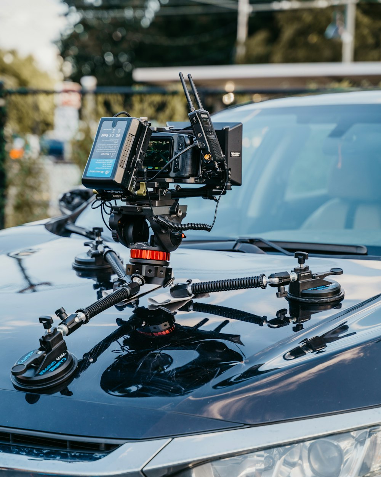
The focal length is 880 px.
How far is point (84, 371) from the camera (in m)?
1.675
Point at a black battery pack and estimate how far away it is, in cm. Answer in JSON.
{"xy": [117, 154], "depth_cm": 189.4}
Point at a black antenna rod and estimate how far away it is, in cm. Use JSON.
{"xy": [186, 92], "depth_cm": 203.3}
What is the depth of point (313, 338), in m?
1.692
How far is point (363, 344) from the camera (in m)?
1.651
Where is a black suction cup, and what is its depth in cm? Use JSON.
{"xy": [45, 364], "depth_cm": 165.8}
